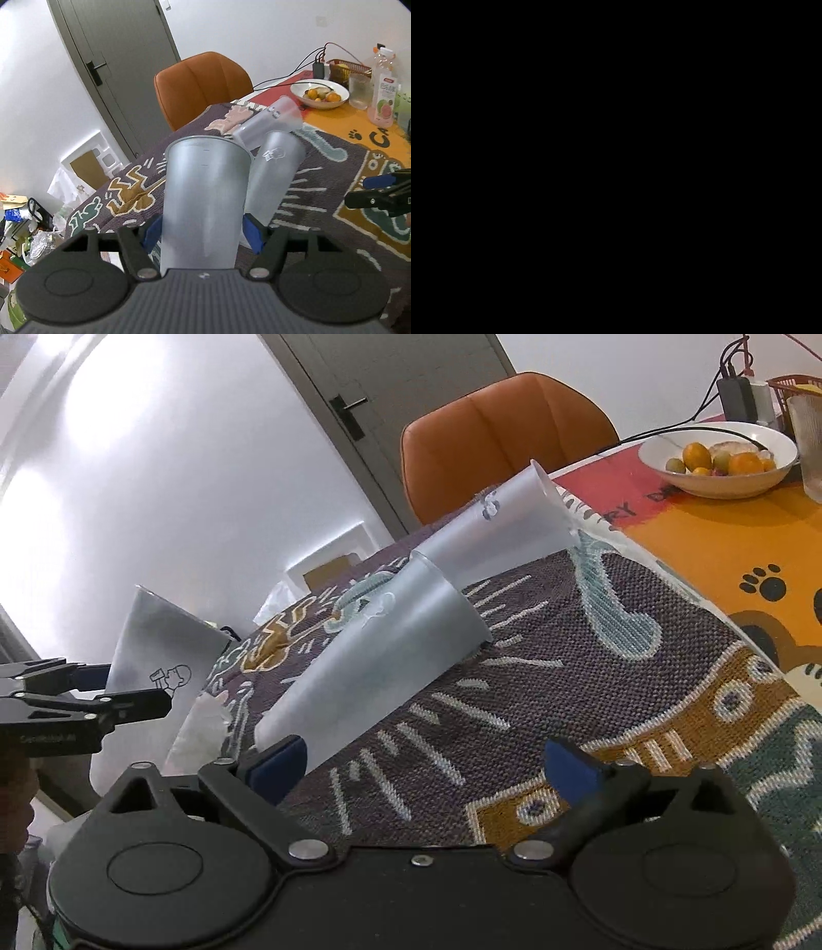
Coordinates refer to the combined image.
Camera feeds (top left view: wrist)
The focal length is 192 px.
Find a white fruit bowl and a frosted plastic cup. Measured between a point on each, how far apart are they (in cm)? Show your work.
White fruit bowl: at (320, 93), depth ~ 49.2 cm
Frosted plastic cup: at (205, 194), depth ~ 12.4 cm
Offset across the image ~ 45.6 cm
Depth offset = 49.2 - 12.4 = 36.8 cm
Total distance = sqrt(offset across the image**2 + depth offset**2) = sqrt(45.6**2 + 36.8**2) = 58.6 cm
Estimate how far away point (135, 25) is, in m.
1.195
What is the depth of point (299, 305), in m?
0.040
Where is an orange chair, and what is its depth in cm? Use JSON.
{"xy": [200, 85], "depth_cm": 81.5}
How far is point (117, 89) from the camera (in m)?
1.392
